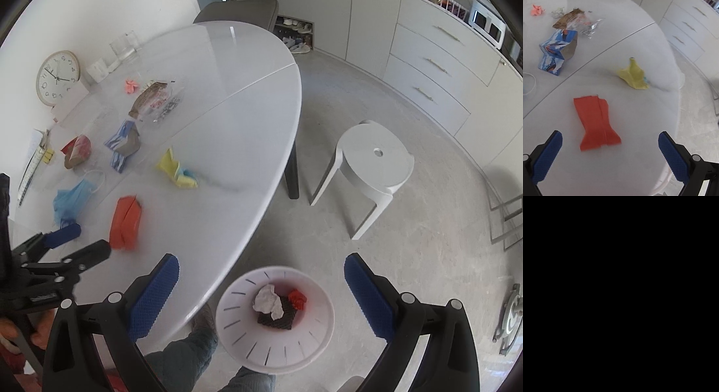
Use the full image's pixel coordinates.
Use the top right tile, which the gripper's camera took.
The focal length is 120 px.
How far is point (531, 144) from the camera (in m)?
0.143
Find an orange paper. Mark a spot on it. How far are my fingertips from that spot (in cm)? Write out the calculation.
Where the fingertips would meet: pixel (609, 132), depth ≈ 13.1 cm
Orange paper: pixel (597, 122), depth ≈ 15.4 cm
Forward = object depth − fingertip depth = 15.4 − 13.1 = 2.3 cm
Right of the fingertips ≈ -1.5 cm
Down from the fingertips ≈ -0.7 cm
Total distance = √(forward² + right² + down²) = √(2.3² + (-1.5)² + (-0.7)²) = 2.8 cm
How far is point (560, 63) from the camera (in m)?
0.190
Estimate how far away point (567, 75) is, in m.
0.196
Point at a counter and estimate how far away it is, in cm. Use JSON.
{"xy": [592, 178], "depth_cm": 14.4}
